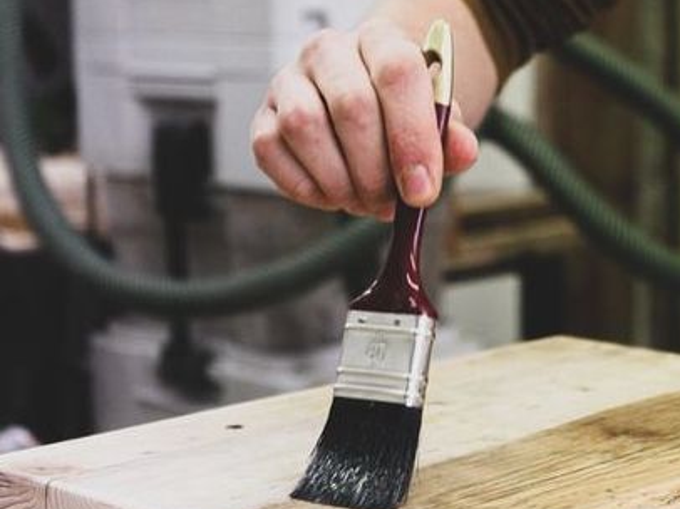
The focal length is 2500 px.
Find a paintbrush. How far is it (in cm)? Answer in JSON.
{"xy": [382, 355], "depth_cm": 109.3}
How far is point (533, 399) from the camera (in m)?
1.290
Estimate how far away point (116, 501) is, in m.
1.090
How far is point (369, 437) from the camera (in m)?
1.091
